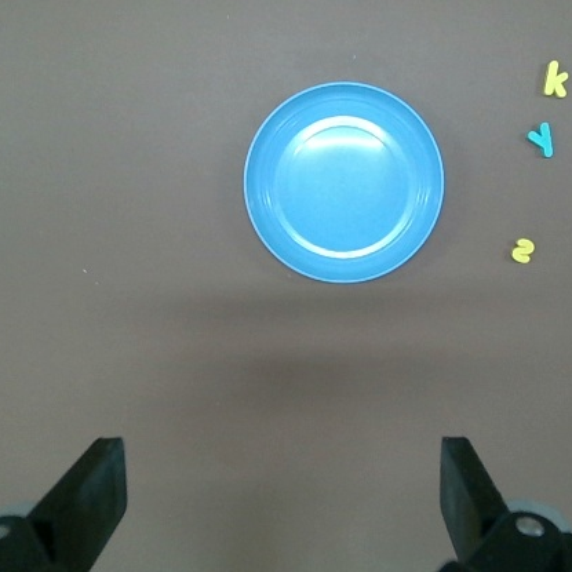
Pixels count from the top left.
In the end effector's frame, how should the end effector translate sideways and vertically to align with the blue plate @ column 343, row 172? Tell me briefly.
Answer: You'd move 35 mm right and 104 mm up.
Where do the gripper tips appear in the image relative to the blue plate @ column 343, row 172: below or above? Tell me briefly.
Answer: In the image, the gripper tips are below the blue plate @ column 343, row 172.
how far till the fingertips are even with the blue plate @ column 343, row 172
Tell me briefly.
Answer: About 389 mm, forward only.
